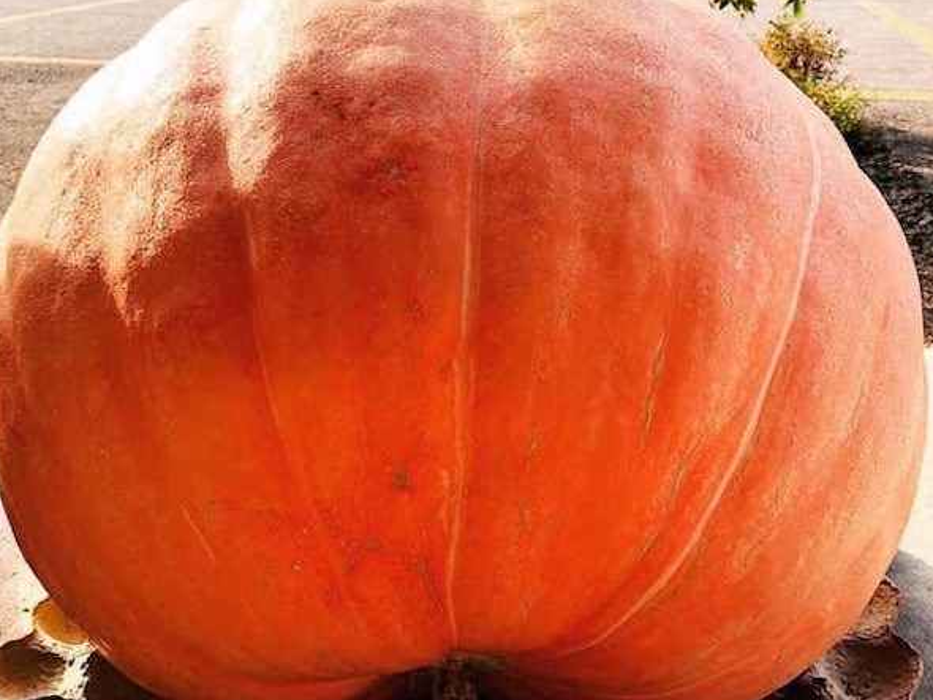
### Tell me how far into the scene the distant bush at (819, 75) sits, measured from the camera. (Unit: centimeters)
Looks like 443.3 cm.

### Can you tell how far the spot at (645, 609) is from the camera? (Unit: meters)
I'd say 1.724 m.

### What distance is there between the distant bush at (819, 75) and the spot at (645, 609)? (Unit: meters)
Around 2.935 m.

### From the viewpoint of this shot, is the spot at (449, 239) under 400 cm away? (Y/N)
Y

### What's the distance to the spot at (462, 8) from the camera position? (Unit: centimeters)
Somewhere near 177.7 cm.

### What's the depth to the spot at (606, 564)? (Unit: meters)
Its depth is about 1.697 m.

